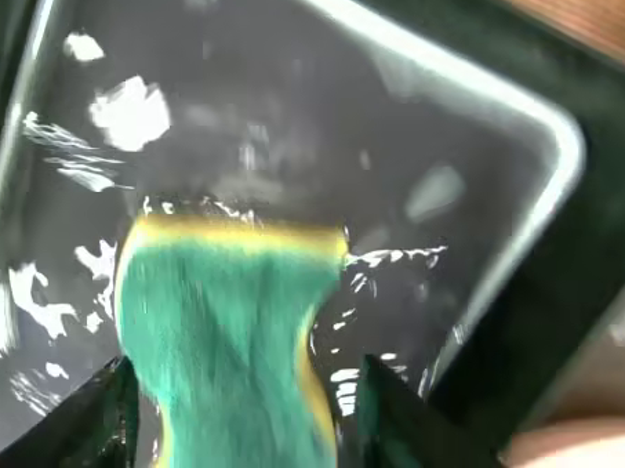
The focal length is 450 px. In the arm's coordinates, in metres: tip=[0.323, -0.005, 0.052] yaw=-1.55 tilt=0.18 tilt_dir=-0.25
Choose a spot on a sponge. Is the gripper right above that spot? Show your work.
Sponge: pixel (226, 332)
Spot straight below the gripper: (238, 292)
Gap right in the picture ≈ -0.003 m
Gap up in the picture ≈ -0.012 m
Picture right, in the arm's axes = (cos(yaw), sin(yaw)) = (cos(-1.55), sin(-1.55)) = (0.021, -1.000)
Picture up, in the arm's axes = (-sin(yaw), cos(yaw)) = (1.000, 0.021)
Move = gap right × picture right + gap up × picture up = -0.003 × (0.021, -1.000) + (-0.012) × (1.000, 0.021) = (-0.012, 0.003) m
Target = tip + move = (0.323, -0.005) + (-0.012, 0.003) = (0.311, -0.002) m
Length of the move = √((-0.012)² + 0.003²) = 0.012 m
Lined up (within 0.02 m)? 0.012 < 0.02, so yes
